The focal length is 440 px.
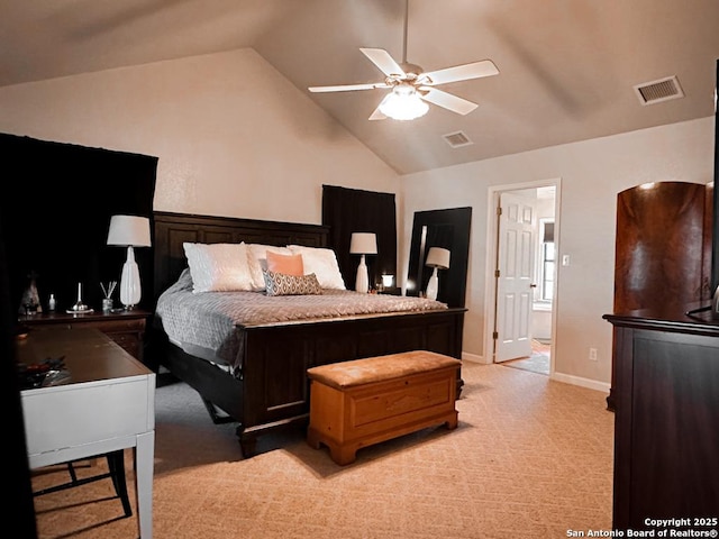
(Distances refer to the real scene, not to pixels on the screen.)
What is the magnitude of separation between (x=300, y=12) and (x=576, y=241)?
341cm

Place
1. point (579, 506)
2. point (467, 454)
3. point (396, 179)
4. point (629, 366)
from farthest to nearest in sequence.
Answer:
point (396, 179), point (467, 454), point (579, 506), point (629, 366)

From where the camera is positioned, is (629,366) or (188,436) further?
(188,436)

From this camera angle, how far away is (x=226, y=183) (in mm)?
4621

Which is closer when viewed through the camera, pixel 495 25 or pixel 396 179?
pixel 495 25

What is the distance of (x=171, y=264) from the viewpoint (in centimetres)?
420

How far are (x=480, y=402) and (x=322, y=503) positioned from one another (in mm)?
2007

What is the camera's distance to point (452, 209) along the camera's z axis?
5484 millimetres

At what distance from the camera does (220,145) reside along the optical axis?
4562 mm

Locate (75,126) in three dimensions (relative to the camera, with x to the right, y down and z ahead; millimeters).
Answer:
(-2431, -1228, 3748)

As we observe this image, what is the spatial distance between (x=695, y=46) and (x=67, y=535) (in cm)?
460

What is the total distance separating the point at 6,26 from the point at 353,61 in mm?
2762

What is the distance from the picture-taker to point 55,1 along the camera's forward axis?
8.50ft

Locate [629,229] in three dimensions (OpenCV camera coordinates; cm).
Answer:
(220, -33, 357)

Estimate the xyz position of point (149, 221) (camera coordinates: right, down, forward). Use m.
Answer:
(-1.95, -0.44, 4.07)

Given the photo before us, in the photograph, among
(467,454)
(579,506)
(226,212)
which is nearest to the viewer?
(579,506)

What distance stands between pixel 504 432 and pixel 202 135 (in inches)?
152

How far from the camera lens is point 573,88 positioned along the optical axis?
375cm

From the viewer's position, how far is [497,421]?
3.28 meters

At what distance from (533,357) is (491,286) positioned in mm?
1195

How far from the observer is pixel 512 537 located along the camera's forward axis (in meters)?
1.89

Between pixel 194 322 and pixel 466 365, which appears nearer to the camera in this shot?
pixel 194 322

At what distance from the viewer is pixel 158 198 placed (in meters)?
4.21
